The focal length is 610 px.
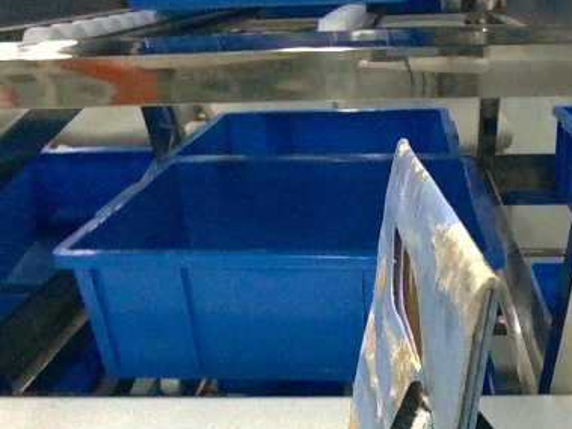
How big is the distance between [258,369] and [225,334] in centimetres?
5.8

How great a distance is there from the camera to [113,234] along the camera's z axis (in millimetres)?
783

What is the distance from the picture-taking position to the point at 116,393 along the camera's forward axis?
0.759 metres

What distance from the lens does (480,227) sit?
0.667 metres

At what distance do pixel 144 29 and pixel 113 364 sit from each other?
1.252 feet

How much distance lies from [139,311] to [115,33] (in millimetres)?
293

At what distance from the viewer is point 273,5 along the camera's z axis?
0.761m

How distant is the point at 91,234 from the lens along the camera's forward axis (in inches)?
29.17

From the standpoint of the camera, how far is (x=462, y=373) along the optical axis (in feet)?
0.228

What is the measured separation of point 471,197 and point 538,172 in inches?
21.41

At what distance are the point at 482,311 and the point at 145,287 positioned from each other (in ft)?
2.062

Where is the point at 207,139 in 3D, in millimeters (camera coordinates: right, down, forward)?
(-140, -135, 1166)

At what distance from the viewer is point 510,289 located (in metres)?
0.814

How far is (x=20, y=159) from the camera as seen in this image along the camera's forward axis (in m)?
0.886

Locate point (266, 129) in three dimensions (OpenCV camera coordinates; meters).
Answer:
(-0.036, -0.176, 1.307)

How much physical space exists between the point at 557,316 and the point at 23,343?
0.661m

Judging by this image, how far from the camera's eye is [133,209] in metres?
0.841

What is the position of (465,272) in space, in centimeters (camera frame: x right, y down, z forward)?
(2.2, 0.7, 7.3)
